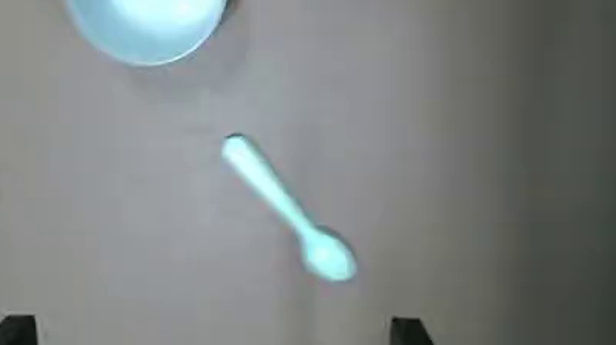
how far ahead along the gripper direction is the spoon handle
Give it in metres. Return JSON.
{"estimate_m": 0.349}
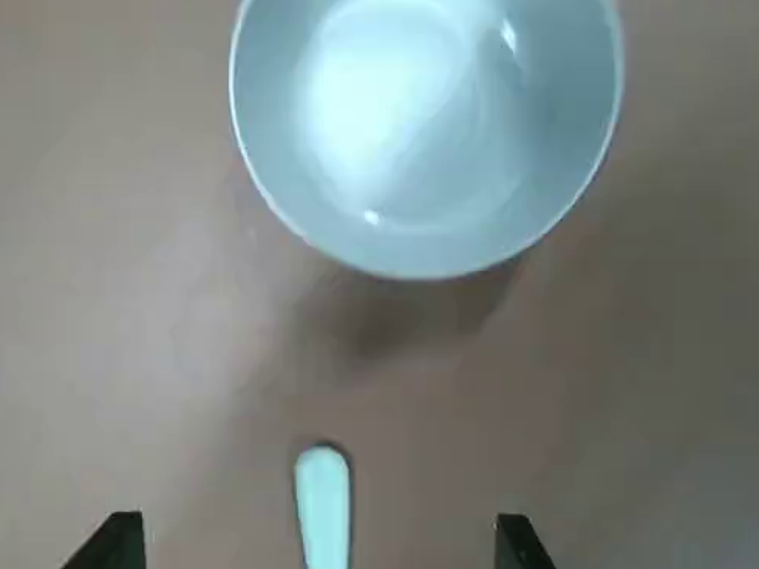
how far ahead along the gripper direction is the pale green IKEA spoon
Give it in metres. Return JSON.
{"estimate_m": 0.095}
